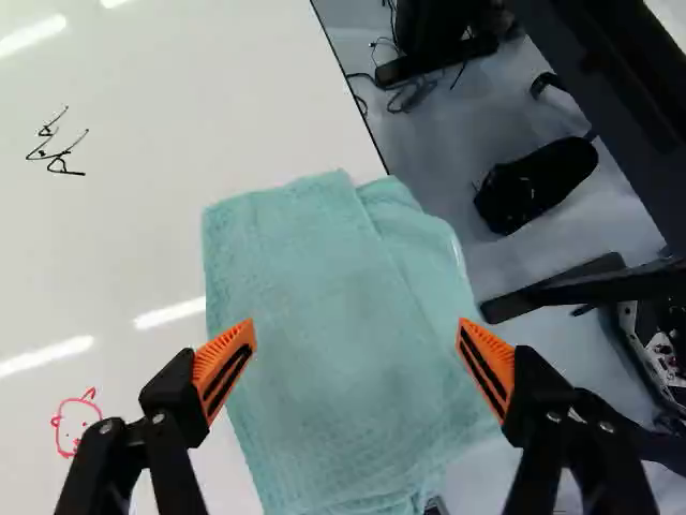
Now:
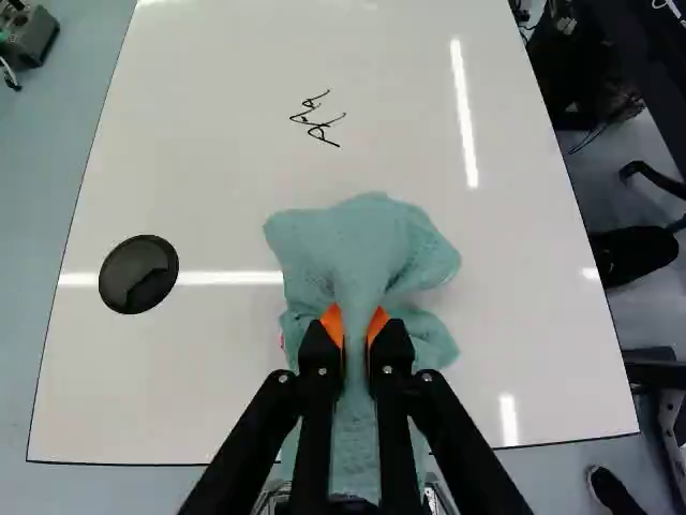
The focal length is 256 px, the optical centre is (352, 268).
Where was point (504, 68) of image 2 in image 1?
[276, 13]
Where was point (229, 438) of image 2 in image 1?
on the gripper
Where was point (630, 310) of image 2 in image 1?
[565, 229]
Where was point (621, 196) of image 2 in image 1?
[538, 116]
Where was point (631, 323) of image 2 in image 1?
[569, 240]
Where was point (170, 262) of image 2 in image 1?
out of view
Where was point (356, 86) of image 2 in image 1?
[98, 90]
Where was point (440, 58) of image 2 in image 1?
[196, 23]
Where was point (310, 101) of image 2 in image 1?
[47, 128]
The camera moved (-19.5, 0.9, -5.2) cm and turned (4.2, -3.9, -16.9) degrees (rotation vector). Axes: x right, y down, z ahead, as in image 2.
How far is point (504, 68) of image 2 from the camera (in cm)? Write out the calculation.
Same point in image 1: (276, 13)
Lens distortion: too large to triangulate
Estimated depth ≈ 35.3 cm
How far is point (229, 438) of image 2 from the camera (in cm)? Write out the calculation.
Same point in image 1: it moves with the camera, so can't triangulate
Estimated depth ≈ 9.7 cm
